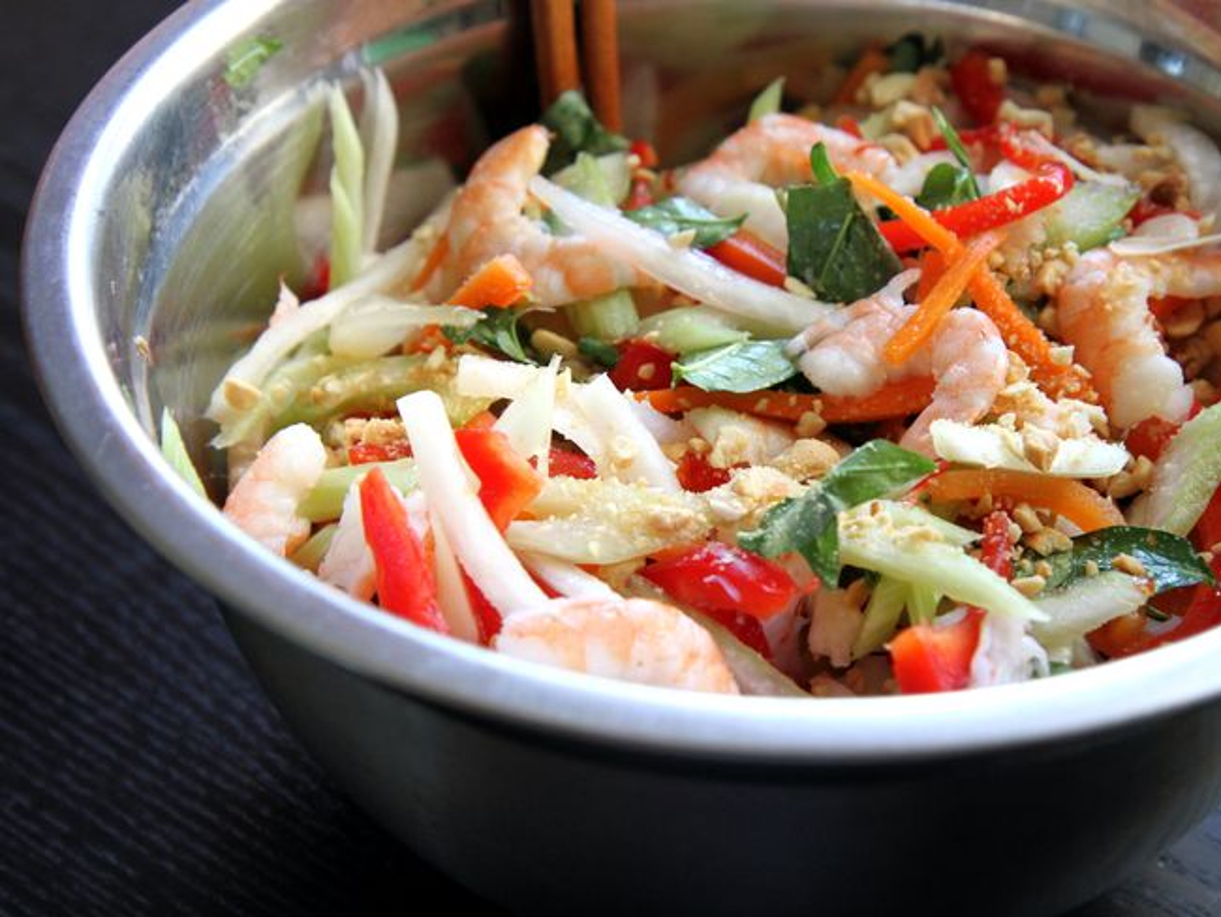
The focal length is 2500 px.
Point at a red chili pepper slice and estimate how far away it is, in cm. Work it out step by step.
Location: (397, 555)
Edges: (367, 474), (429, 628)
Size in pixels = √((429 - 367)² + (628 - 474)²) = 166 px
Actual size ≈ 2.9 cm
Distance = focal length × actual size / size in pixels = 2500 × 2.9 / 166 = 43.7 cm
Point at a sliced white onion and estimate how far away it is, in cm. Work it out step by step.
Location: (679, 264)
Edges: (532, 192), (806, 324)
Size in pixels = √((806 - 532)² + (324 - 192)²) = 304 px
Actual size ≈ 6.3 cm
Distance = focal length × actual size / size in pixels = 2500 × 6.3 / 304 = 51.8 cm
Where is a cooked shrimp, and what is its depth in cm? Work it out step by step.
Location: (618, 643)
Edges: (504, 622), (727, 666)
Size in pixels = √((727 - 504)² + (666 - 622)²) = 227 px
Actual size ≈ 3.8 cm
Distance = focal length × actual size / size in pixels = 2500 × 3.8 / 227 = 41.9 cm
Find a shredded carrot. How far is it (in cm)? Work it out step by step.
Location: (803, 401)
Edges: (633, 393), (927, 401)
Size in pixels = √((927 - 633)² + (401 - 393)²) = 294 px
Actual size ≈ 5.8 cm
Distance = focal length × actual size / size in pixels = 2500 × 5.8 / 294 = 49.3 cm
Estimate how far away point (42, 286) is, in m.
0.448
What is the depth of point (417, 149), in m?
0.575
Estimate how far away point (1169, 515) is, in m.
0.480
